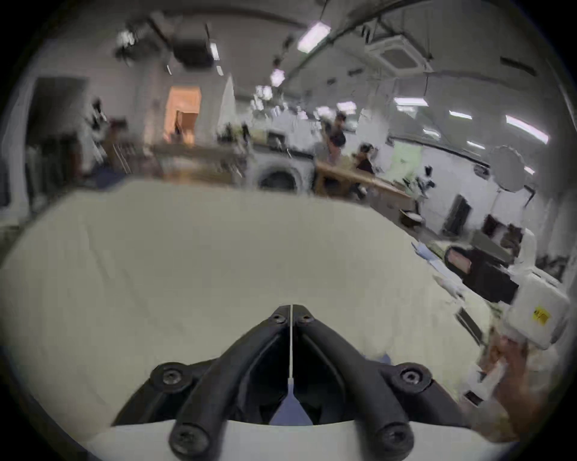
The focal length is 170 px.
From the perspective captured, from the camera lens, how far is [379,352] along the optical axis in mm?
236

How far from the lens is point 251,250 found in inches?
17.40

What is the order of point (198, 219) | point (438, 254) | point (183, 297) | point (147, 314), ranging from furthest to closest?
point (438, 254), point (198, 219), point (183, 297), point (147, 314)

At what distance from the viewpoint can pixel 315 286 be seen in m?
0.375

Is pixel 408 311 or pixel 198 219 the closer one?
pixel 408 311

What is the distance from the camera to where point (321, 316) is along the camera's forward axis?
0.301 metres

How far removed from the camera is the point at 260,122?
6.963 m

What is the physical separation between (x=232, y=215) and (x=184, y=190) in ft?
1.179

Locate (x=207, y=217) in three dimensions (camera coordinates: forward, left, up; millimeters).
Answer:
(538, 275, 47)

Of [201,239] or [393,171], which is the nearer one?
[201,239]

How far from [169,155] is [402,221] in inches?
172.74

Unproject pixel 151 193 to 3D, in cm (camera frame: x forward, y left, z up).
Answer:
(59.7, 61.8, 16.9)

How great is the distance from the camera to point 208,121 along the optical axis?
4598 millimetres

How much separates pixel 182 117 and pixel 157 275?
6.813 m

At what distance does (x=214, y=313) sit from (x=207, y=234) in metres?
0.260

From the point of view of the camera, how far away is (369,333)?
10.88 inches

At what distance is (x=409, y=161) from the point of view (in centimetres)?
397.0

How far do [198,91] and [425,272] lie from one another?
6920mm

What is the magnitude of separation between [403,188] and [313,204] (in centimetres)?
445.8

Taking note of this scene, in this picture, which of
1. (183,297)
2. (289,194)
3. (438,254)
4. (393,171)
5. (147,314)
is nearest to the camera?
(147,314)

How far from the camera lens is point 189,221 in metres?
0.480

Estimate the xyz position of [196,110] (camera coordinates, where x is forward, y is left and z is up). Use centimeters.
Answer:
(450.1, 327.4, 428.7)

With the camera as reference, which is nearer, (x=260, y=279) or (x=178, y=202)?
(x=260, y=279)
